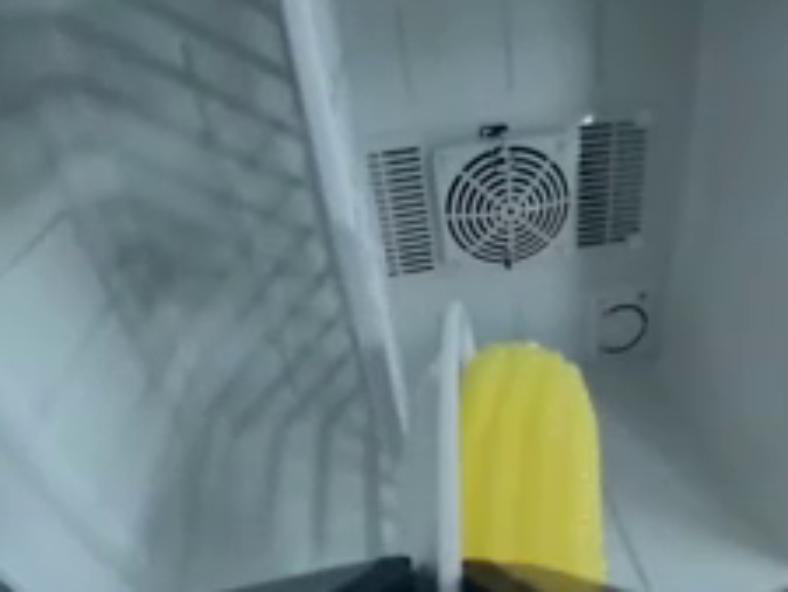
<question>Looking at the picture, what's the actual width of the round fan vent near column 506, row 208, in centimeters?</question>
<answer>8.1 cm.</answer>
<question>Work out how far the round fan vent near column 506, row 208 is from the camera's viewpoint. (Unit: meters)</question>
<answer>0.333 m.</answer>
